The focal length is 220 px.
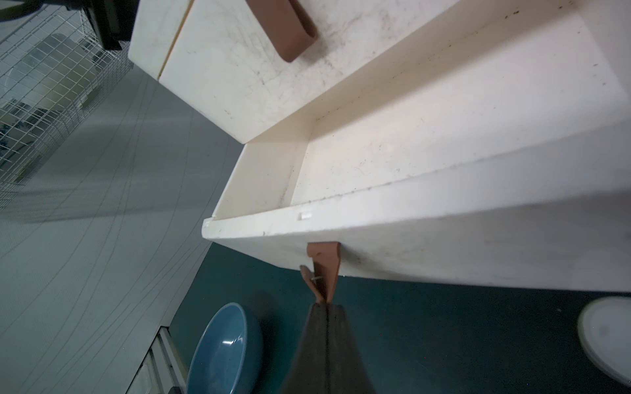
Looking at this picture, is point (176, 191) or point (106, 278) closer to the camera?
point (106, 278)

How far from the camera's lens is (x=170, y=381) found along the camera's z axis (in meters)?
0.397

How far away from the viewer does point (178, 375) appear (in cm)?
39.0

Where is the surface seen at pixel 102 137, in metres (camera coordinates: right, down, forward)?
(-0.479, -0.116, 0.488)

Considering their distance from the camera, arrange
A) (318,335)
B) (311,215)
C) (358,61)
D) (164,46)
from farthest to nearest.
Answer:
(164,46) → (358,61) → (311,215) → (318,335)

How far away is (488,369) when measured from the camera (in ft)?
0.480

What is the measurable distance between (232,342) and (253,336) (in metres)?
0.089

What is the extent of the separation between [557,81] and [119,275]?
73.0 cm

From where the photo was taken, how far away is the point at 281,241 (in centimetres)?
12.3

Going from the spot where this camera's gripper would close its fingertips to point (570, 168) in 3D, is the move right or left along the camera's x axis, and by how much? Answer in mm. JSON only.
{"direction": "right", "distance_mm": 55}

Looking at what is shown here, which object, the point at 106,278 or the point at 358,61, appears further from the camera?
the point at 106,278

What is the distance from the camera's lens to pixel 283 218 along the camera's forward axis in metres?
0.116

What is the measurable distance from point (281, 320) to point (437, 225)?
273 mm

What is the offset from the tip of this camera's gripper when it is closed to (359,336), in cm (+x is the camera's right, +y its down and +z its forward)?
(3.8, 7.7, 11.7)

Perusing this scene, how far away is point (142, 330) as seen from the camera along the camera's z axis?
522 millimetres

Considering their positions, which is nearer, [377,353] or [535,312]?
[535,312]

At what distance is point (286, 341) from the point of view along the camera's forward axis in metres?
0.264

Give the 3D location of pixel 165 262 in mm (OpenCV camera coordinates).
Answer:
(-391, 164, 563)

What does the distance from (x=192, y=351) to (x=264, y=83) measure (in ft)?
1.513

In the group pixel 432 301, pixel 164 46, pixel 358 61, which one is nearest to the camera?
pixel 358 61

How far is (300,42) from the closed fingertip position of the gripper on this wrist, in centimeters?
12.7

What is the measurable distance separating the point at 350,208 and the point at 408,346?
6.28 inches

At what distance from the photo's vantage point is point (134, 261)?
0.522m

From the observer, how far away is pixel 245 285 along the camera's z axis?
0.381 m

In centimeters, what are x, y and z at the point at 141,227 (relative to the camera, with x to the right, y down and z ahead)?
(-43.0, 7.6, 53.5)

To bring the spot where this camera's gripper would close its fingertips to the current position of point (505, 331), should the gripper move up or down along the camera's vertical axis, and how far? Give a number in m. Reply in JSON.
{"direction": "down", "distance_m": 0.037}

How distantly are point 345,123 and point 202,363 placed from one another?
0.352 metres
